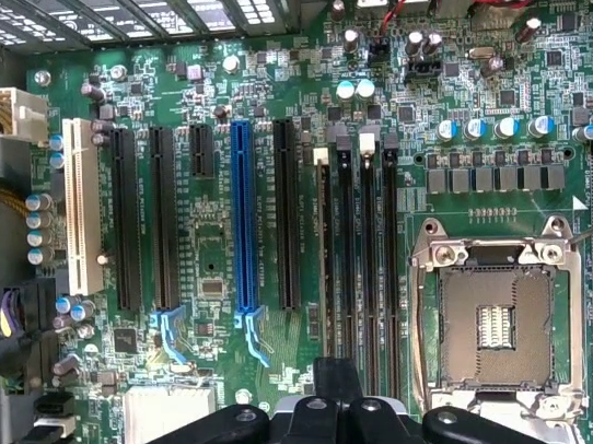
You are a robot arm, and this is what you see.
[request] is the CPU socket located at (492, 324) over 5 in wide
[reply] No
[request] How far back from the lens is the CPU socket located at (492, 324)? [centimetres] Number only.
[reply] 20.1
